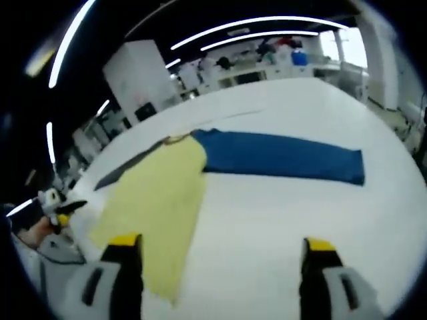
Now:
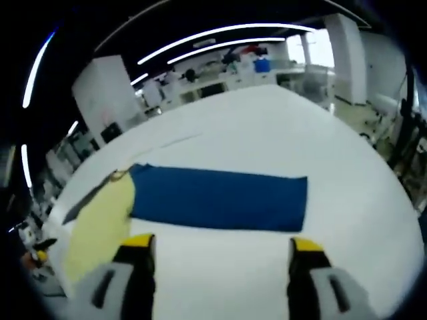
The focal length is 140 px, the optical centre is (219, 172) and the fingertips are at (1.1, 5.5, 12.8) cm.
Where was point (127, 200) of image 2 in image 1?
[199, 156]
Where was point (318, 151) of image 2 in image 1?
[364, 135]
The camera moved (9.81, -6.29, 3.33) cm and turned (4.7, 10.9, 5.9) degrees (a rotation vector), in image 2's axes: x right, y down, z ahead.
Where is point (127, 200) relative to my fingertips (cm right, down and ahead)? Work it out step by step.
Match in image 1: (199, 156)
Lens distortion: too large to triangulate
Estimated depth ≈ 26.7 cm
Right of the camera ≈ -21.4 cm
Down from the camera ≈ 6.5 cm
Offset = (right, down, depth) - fingertips = (-21.4, 6.5, 26.7) - (1.1, 5.5, 12.8) = (-22.5, 1.0, 13.9) cm
Is that point where the fingertips would close? no
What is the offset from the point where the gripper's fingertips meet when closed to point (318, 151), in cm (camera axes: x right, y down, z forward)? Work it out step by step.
Match in image 1: (364, 135)
Lens distortion: too large to triangulate
Estimated depth ≈ 22.1 cm
Right of the camera ≈ 19.2 cm
Down from the camera ≈ -4.0 cm
Offset = (right, down, depth) - fingertips = (19.2, -4.0, 22.1) - (1.1, 5.5, 12.8) = (18.1, -9.5, 9.3) cm
Is that point where the fingertips would close? no
